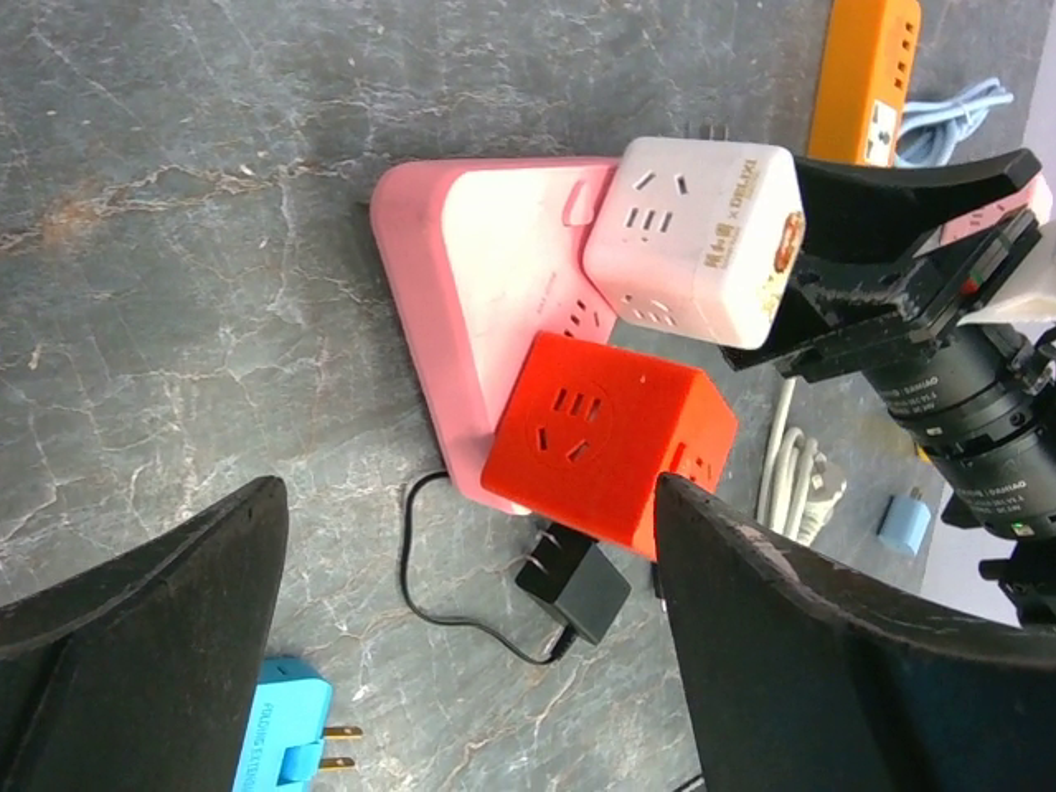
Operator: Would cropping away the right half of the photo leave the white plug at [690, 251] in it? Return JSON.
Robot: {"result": "no"}
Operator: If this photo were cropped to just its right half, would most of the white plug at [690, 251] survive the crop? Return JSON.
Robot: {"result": "yes"}
